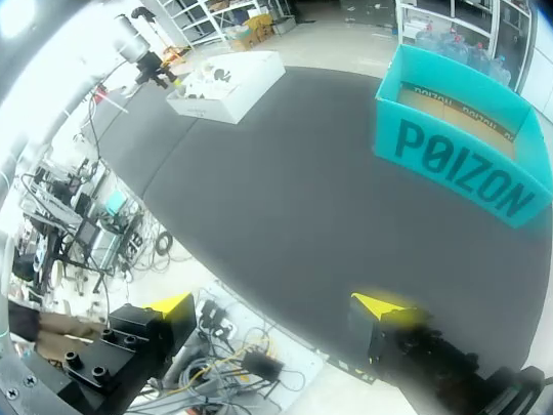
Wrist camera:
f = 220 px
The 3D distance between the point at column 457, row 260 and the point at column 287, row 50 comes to 296.0 centimetres.
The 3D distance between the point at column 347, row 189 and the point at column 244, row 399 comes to 97.9 centimetres.
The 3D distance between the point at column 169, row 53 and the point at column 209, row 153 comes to 497.2 centimetres.
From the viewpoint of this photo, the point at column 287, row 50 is 230.3 centimetres away.
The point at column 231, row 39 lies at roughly 248.2 centimetres from the camera.
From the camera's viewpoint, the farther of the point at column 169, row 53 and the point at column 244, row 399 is the point at column 169, row 53.
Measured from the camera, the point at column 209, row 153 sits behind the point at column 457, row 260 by 31.4 centimetres.
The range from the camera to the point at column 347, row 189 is 42.3 centimetres.
